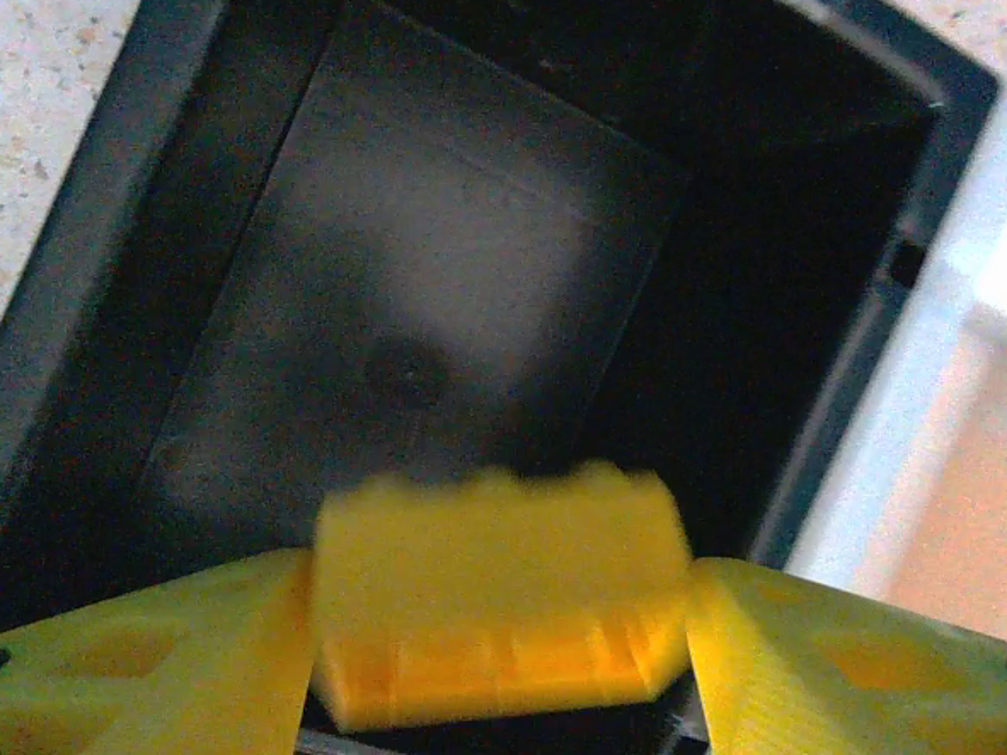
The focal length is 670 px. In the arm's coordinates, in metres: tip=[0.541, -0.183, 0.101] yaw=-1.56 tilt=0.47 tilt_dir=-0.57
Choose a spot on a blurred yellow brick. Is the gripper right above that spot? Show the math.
Blurred yellow brick: pixel (494, 593)
Going straight down, the gripper lands at: (503, 588)
Gap right in the picture ≈ -0.005 m
Gap up in the picture ≈ 0.006 m
Picture right, in the arm's axes = (cos(yaw), sin(yaw)) = (cos(-1.56), sin(-1.56)) = (0.011, -1.000)
Picture up, in the arm's axes = (-sin(yaw), cos(yaw)) = (1.000, 0.011)
Move = gap right × picture right + gap up × picture up = -0.005 × (0.011, -1.000) + 0.006 × (1.000, 0.011) = (0.006, 0.005) m
Goal = tip + move = (0.541, -0.183) + (0.006, 0.005) = (0.547, -0.178) m
Distance to move = √(0.006² + 0.005²) = 0.008 m
Lined up (within 0.02 m)? 0.008 < 0.02, so yes
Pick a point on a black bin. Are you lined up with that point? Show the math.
Black bin: pixel (409, 261)
Going straight down, the gripper lands at: (503, 588)
Gap right in the picture ≈ -0.002 m
Gap up in the picture ≈ 0.048 m
Picture right, in the arm's axes = (cos(yaw), sin(yaw)) = (cos(-1.56), sin(-1.56)) = (0.011, -1.000)
Picture up, in the arm's axes = (-sin(yaw), cos(yaw)) = (1.000, 0.011)
Move = gap right × picture right + gap up × picture up = -0.002 × (0.011, -1.000) + 0.048 × (1.000, 0.011) = (0.048, 0.003) m
Goal = tip + move = (0.541, -0.183) + (0.048, 0.003) = (0.589, -0.180) m
Distance to move = √(0.048² + 0.003²) = 0.048 m
Lined up (within 0.02 m)? 0.048 ≥ 0.02, so no
